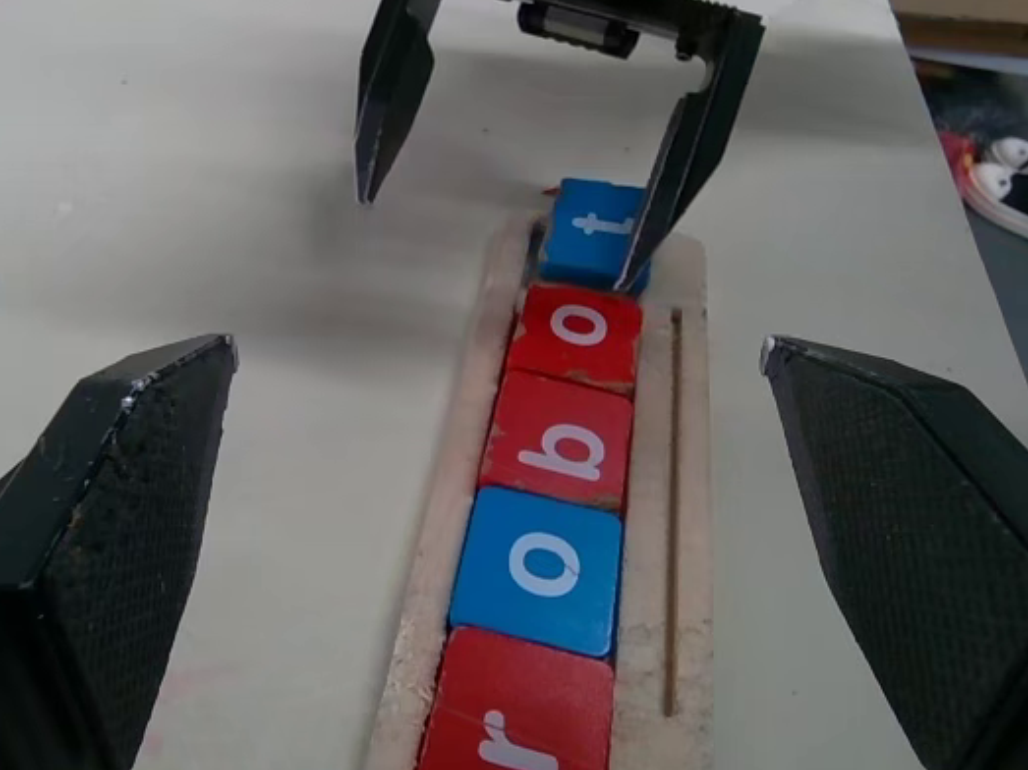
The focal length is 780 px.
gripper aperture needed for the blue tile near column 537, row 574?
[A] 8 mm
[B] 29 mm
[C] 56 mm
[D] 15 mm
[B] 29 mm
